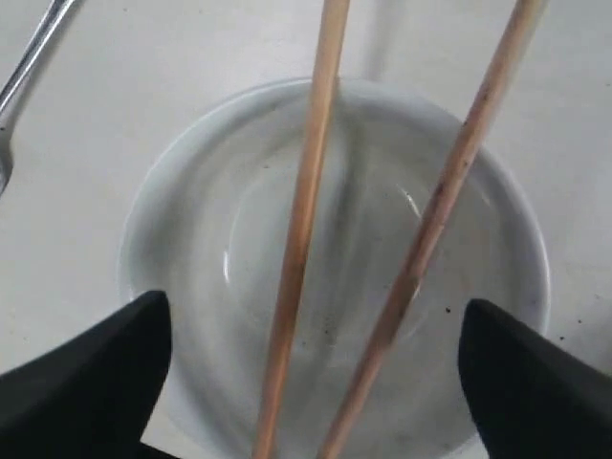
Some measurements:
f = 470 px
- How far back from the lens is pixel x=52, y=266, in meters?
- 0.213 meters
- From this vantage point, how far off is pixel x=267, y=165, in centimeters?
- 17.8 centimeters
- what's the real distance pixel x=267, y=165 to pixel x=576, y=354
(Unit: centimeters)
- 14.1 centimeters
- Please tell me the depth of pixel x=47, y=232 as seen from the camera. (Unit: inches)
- 8.3 inches
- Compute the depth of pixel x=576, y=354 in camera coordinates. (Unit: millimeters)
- 187 millimeters
